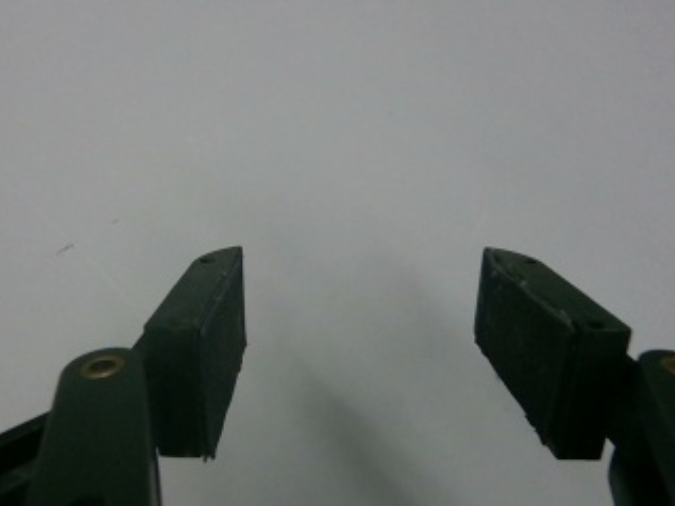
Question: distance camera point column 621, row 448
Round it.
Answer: 7 cm

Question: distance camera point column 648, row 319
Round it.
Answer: 17 cm

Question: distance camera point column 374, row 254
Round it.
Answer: 17 cm

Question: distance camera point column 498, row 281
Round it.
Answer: 9 cm

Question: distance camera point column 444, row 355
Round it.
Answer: 15 cm

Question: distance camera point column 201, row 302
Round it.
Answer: 8 cm

